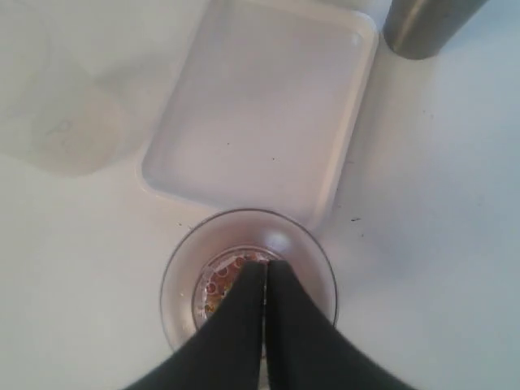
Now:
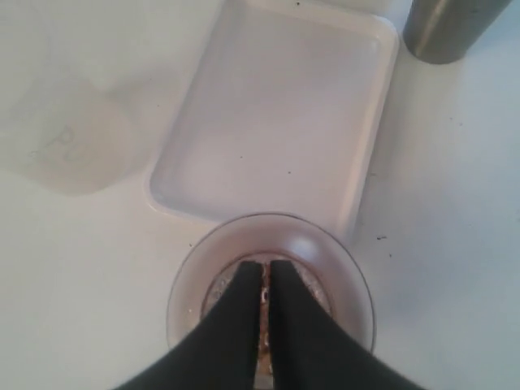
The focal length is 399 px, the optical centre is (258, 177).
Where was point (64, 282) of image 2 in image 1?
[62, 258]
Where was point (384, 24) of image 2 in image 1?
[365, 20]
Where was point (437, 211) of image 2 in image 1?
[406, 198]
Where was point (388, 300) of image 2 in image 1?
[358, 277]
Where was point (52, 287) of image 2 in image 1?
[50, 262]
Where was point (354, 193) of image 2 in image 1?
[331, 180]
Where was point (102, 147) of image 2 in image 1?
[97, 133]
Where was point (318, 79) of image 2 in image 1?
[302, 71]
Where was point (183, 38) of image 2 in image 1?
[173, 27]
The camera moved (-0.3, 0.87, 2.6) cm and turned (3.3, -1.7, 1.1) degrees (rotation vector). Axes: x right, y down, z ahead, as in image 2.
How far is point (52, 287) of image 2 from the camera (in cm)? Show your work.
Match in image 1: (50, 262)
Lens distortion: small
With the camera's turn undone = (50, 262) rotated by (-3.3, 1.7, -1.1) degrees = (64, 289)
Shift in x = 64 − 52 = 12 px
Pixels from centre = 64 − 258 = -194 px
Depth = (focal length × move right − pixels from centre × move ahead) / shift = (399 × (-0.3) − (-194) × 2.6) / 12 = (-119.7 − (-504.4)) / 12 = 384.7 / 12 = 32.1 cm
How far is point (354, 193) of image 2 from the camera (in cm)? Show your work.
Match in image 1: (331, 180)
Lens distortion: small
With the camera's turn undone = (331, 180) rotated by (-3.3, 1.7, -1.1) degrees = (344, 202)
Shift in x = 344 − 354 = -10 px
Pixels from centre = 344 − 258 = 86 px
Depth = (focal length × move right − pixels from centre × move ahead) / shift = (399 × (-0.3) − 86 × 2.6) / (-10) = (-119.7 − 223.6) / (-10) = -343.3 / (-10) = 34.3 cm
